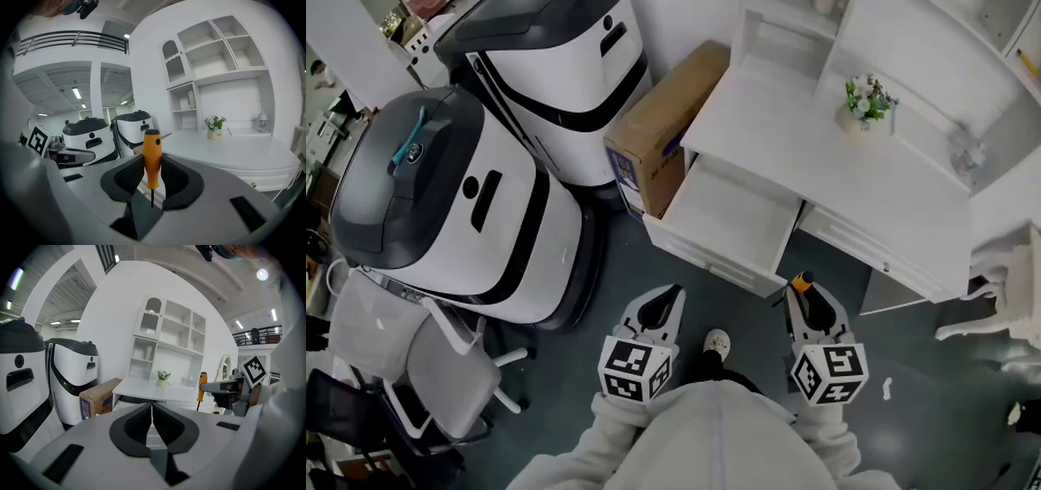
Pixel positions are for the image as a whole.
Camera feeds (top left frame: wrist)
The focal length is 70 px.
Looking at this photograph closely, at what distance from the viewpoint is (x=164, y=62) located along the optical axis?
0.690 m

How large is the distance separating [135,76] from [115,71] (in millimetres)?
1153

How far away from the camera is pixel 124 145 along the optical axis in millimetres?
914

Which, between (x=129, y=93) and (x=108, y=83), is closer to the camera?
(x=108, y=83)

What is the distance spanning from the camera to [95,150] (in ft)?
1.833

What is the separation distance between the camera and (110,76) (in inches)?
88.05

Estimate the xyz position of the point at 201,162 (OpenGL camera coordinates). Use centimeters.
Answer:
(24.3, -20.7, -29.3)

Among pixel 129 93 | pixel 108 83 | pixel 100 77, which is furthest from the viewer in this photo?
pixel 129 93

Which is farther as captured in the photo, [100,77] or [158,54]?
[100,77]

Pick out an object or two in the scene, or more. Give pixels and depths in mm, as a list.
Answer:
- screwdriver (153, 158): 94 mm

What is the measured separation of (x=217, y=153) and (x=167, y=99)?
91.9 centimetres

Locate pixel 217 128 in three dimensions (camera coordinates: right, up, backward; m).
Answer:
(0.448, -0.052, -0.409)

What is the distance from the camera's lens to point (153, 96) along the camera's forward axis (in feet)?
4.127

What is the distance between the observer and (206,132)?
24.79 inches

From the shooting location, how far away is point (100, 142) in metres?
0.616

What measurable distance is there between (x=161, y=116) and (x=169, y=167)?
1136 millimetres

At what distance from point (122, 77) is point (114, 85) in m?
0.843

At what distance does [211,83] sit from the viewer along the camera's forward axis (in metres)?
0.583
